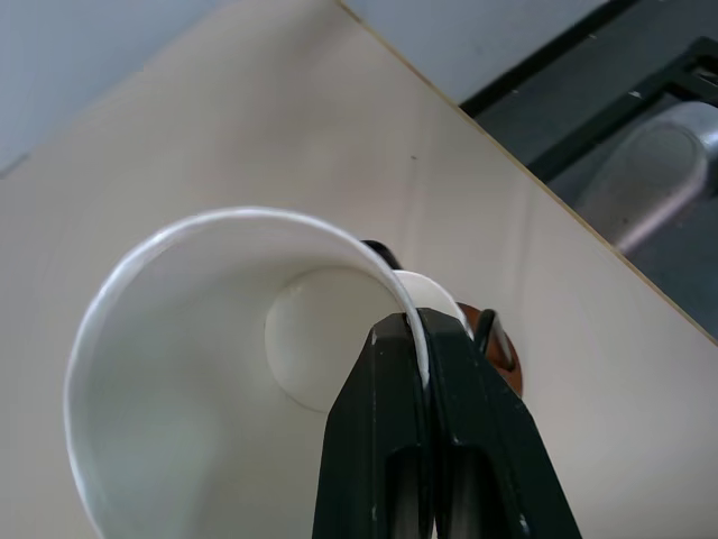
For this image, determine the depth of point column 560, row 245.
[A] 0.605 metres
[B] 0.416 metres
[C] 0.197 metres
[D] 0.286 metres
D
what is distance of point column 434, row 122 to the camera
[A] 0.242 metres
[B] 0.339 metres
B
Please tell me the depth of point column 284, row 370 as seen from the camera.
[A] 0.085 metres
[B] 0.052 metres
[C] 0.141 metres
C
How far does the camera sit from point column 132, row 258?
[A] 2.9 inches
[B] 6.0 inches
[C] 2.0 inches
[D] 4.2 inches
A
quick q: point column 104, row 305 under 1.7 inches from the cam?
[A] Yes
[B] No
B
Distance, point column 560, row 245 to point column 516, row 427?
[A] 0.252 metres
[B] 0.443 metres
A
